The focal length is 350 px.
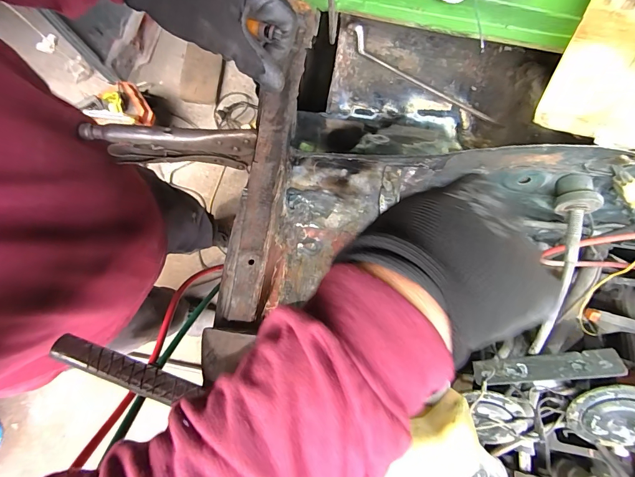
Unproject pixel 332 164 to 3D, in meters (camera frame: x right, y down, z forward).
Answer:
(0.017, -0.084, 0.400)

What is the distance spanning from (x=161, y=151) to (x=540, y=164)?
42.2cm

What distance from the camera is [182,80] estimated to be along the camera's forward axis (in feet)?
4.967

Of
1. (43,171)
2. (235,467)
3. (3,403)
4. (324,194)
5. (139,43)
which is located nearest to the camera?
(235,467)

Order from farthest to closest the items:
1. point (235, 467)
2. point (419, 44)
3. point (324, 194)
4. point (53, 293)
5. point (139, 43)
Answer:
point (139, 43) > point (419, 44) > point (324, 194) > point (53, 293) > point (235, 467)

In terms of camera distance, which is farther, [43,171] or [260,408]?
[43,171]

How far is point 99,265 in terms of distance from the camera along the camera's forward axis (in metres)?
0.353

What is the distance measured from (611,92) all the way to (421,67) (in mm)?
249

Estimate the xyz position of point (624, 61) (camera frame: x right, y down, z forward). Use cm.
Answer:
(23.9, -13.8, 28.0)

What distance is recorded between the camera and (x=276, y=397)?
14.0 centimetres

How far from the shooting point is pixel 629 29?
0.282 meters

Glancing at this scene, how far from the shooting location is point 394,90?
1.554ft

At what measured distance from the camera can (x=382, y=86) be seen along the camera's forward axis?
474 millimetres

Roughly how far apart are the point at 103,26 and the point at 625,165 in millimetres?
1599

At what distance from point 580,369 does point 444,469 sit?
0.240 metres

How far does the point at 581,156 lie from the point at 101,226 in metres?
0.491

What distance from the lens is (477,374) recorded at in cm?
45.7

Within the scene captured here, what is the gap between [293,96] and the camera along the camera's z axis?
0.348m

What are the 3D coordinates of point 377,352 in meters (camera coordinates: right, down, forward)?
(0.025, 0.047, 0.147)

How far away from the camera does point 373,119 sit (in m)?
0.455

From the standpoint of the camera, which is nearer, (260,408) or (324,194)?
(260,408)

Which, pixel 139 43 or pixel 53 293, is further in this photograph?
pixel 139 43

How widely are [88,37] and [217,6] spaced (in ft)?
4.274
